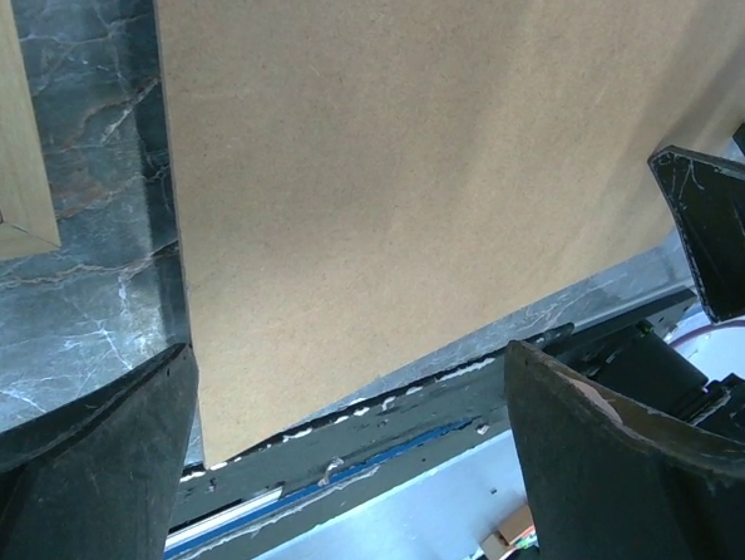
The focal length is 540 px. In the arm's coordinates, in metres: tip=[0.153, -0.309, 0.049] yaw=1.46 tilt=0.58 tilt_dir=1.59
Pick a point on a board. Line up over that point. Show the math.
Board: pixel (422, 123)
Going straight down, the gripper lands at: (287, 273)
Error right in the picture ≈ 0.048 m
Error up in the picture ≈ 0.038 m
Picture right, in the arm's axes = (cos(yaw), sin(yaw)) = (cos(1.46), sin(1.46)) = (0.111, 0.994)
Picture up, in the arm's axes = (-sin(yaw), cos(yaw)) = (-0.994, 0.111)
Move = error right × picture right + error up × picture up = 0.048 × (0.111, 0.994) + 0.038 × (-0.994, 0.111) = (-0.032, 0.052) m
Goal = tip + move = (0.153, -0.309) + (-0.032, 0.052) = (0.121, -0.257) m
Length of the move = √((-0.032)² + 0.052²) = 0.061 m
Lined up before moving (within 0.02 m)? 0.061 ≥ 0.02, so no
